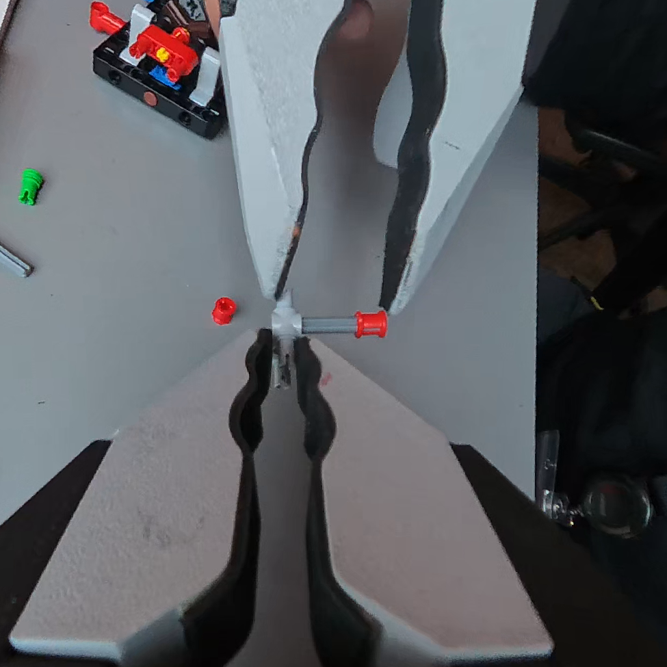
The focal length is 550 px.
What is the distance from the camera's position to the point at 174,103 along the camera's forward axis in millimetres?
231

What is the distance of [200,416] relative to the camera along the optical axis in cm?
9.8

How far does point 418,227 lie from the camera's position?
14.6cm

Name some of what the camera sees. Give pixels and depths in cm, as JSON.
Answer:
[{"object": "grey tabletop", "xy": [128, 374], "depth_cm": 17.8}]

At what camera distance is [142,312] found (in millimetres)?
192

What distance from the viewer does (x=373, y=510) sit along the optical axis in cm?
8.0

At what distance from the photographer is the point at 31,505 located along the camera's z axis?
7.6 cm

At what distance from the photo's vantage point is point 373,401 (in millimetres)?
106
